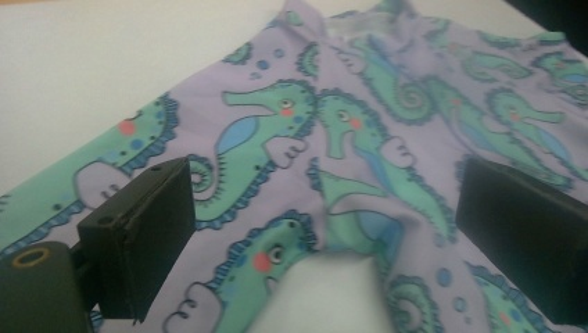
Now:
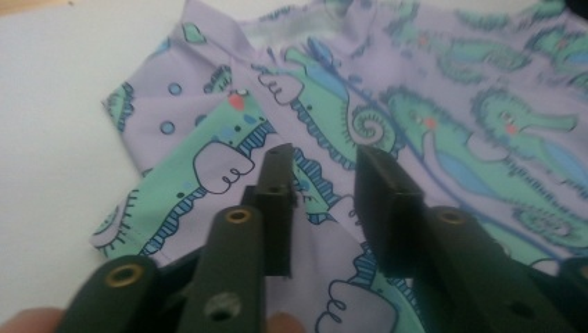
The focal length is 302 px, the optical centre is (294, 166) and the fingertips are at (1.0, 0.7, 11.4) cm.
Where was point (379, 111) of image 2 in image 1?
[419, 88]
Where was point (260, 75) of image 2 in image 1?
[337, 53]
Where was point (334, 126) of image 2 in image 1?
[388, 93]
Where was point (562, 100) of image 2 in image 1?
[554, 102]
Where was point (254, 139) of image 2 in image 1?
[335, 91]
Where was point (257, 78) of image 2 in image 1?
[335, 54]
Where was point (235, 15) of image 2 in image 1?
[321, 11]
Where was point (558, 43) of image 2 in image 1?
[556, 64]
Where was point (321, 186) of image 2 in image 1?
[379, 127]
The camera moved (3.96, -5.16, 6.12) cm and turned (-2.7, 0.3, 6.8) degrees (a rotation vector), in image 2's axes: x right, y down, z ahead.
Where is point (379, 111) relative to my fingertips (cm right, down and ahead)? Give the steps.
Same point in image 1: (419, 88)
Lens distortion: small
Corrected for the turn = (419, 88) rotated by (2.7, -0.3, -6.8) degrees = (408, 58)
Disparity in y = 58 − 111 = -53 px
Pixels from centre = 58 − 166 = -108 px
Depth = (focal length × move down − pixels from centre × move ahead) ÷ disparity = (302 × (-5.16) − (-108) × 6.12) ÷ (-53) = (-1558.32 − (-660.96)) ÷ (-53) = -897.36 ÷ (-53) = 16.9 cm
Right of the camera = (x − centre x) × depth ÷ focal length = (379 − 294) × 16.9 ÷ 302 = 4.8 cm
Down from the camera = (y − centre y) × depth ÷ focal length = (111 − 166) × 16.9 ÷ 302 = -3.1 cm
Offset = (right, down, depth) − fingertips = (4.8, -3.1, 16.9) − (1.0, 0.7, 11.4) = (3.8, -3.8, 5.5) cm
Between the fingers? no
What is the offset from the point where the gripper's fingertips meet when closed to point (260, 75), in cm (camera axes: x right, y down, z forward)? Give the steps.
Same point in image 1: (337, 53)
Lens distortion: small
Corrected for the turn = (337, 53) rotated by (2.7, -0.3, -6.8) degrees = (321, 32)
Disparity in x = 321 − 260 = 61 px
Pixels from centre = 321 − 294 = 27 px
Depth = (focal length × move right − pixels from centre × move ahead) ÷ disparity = (302 × 3.96 − 27 × 6.12) ÷ 61 = (1195.92 − 165.24) ÷ 61 = 1030.68 ÷ 61 = 16.9 cm
Right of the camera = (x − centre x) × depth ÷ focal length = (260 − 294) × 16.9 ÷ 302 = -1.9 cm
Down from the camera = (y − centre y) × depth ÷ focal length = (75 − 166) × 16.9 ÷ 302 = -5.1 cm
Offset = (right, down, depth) − fingertips = (-1.9, -5.1, 16.9) − (1.0, 0.7, 11.4) = (-2.9, -5.8, 5.5) cm
Between the fingers? no
